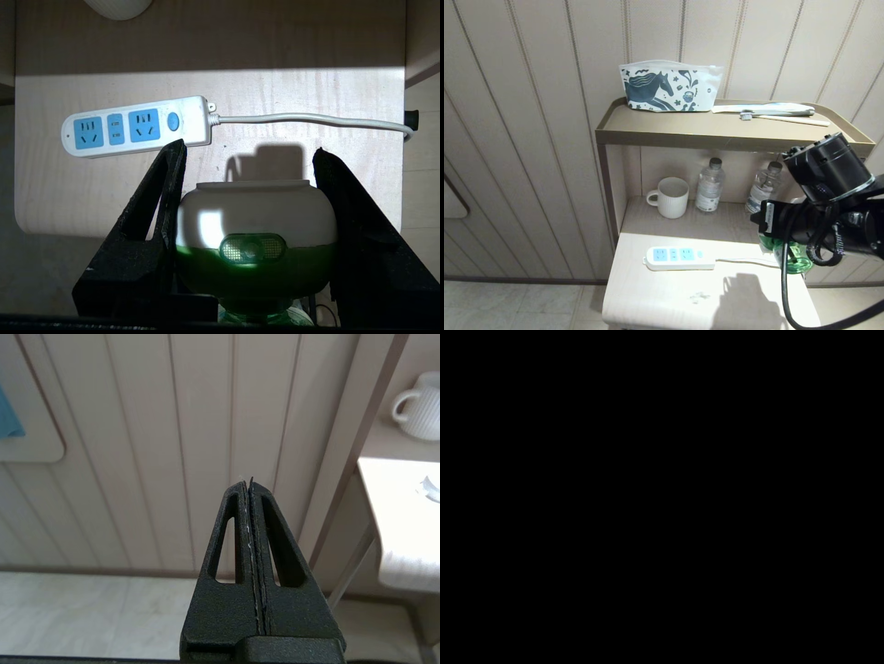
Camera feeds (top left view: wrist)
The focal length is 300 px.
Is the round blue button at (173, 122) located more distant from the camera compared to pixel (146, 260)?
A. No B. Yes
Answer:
B
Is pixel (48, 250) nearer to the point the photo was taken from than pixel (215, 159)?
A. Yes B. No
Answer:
B
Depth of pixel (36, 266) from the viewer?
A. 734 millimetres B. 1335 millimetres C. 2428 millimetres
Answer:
B
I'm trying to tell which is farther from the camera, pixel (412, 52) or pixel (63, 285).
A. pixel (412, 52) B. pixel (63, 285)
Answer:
B
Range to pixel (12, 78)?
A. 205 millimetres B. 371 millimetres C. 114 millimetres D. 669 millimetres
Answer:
B
